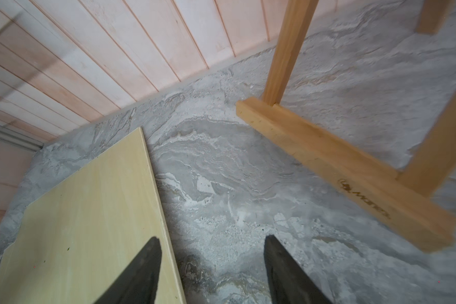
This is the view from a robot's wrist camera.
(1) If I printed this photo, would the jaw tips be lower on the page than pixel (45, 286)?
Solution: No.
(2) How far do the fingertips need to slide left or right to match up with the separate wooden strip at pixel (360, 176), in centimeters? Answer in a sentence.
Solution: The left/right displacement of the separate wooden strip at pixel (360, 176) relative to the tool tip is 11.3 cm to the right.
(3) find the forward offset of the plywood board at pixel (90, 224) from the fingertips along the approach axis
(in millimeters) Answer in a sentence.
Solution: Along the gripper's pointing direction, the plywood board at pixel (90, 224) lies ahead of the fingertips by 141 mm.
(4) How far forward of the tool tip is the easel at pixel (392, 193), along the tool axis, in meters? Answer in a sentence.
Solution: The remaining forward travel before the fingers are even with the easel at pixel (392, 193) is 0.035 m.
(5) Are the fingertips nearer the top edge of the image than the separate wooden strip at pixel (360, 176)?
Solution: No.
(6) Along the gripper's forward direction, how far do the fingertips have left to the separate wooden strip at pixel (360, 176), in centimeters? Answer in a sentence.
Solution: In the gripper's forward direction, the gap from the tips to the separate wooden strip at pixel (360, 176) measures 4.9 cm.
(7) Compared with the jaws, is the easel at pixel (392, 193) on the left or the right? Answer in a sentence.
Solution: Relative to the gripper, the easel at pixel (392, 193) is on the right.
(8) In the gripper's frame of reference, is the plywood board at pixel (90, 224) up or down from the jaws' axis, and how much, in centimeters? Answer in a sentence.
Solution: The up/down move of the end effector in its own frame that lines it up with the plywood board at pixel (90, 224) is 14.8 cm down.
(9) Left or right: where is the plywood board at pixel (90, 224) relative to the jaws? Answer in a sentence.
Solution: Aligning the TCP with the plywood board at pixel (90, 224) requires a shift to the left.
